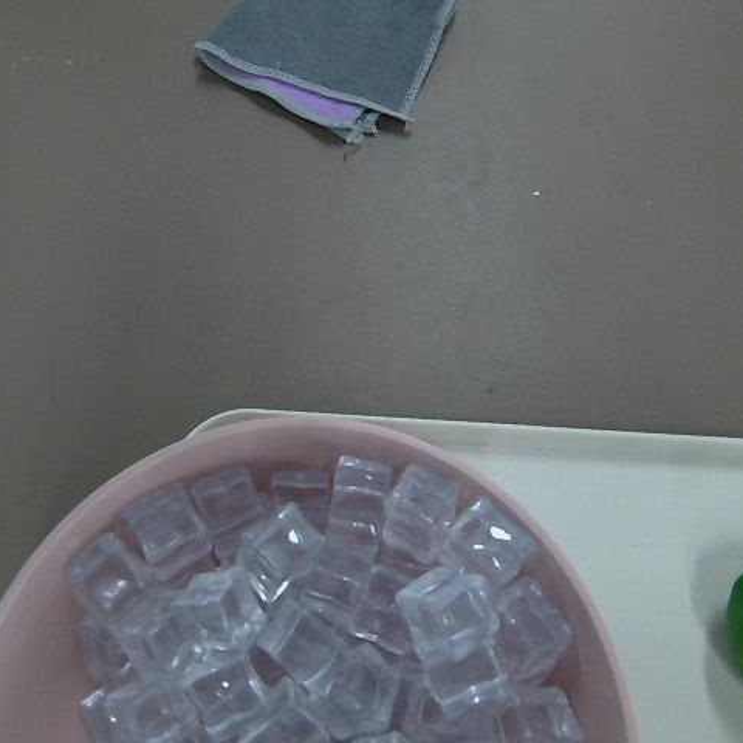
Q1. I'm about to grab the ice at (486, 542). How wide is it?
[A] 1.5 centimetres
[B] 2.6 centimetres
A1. B

